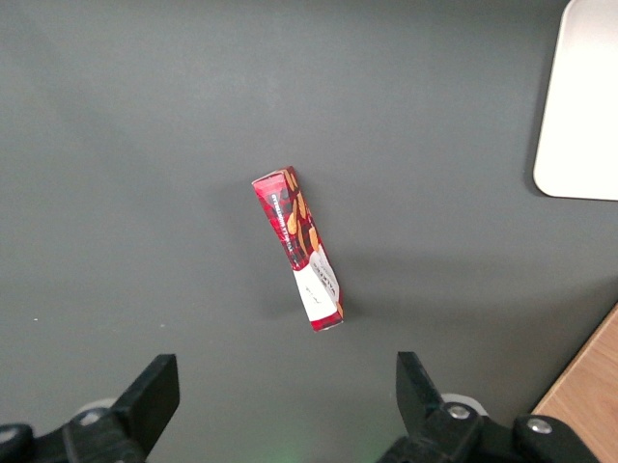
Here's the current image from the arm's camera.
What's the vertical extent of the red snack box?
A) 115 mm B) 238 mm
A

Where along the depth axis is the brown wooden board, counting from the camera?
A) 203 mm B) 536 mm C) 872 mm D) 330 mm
B

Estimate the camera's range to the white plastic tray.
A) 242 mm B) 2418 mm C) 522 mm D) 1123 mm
C

